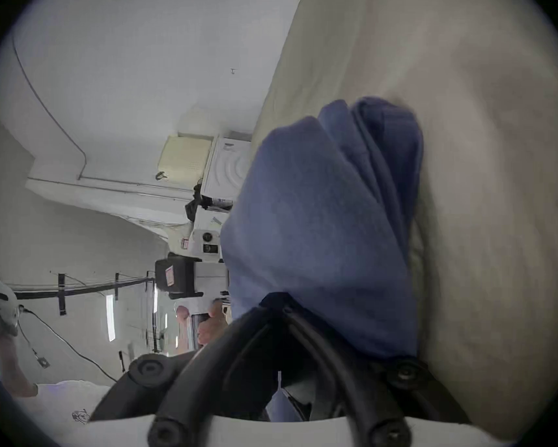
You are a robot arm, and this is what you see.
Q: Now find how far the surface at (246, 122) is from the surface at (220, 70).
A: 0.53 meters or so.
Q: Now find how far the surface at (140, 183) is from the surface at (174, 92).
A: 1.44 meters or so.
Q: Now find how far the surface at (205, 151) is from the surface at (125, 180).
A: 1.44 meters or so.
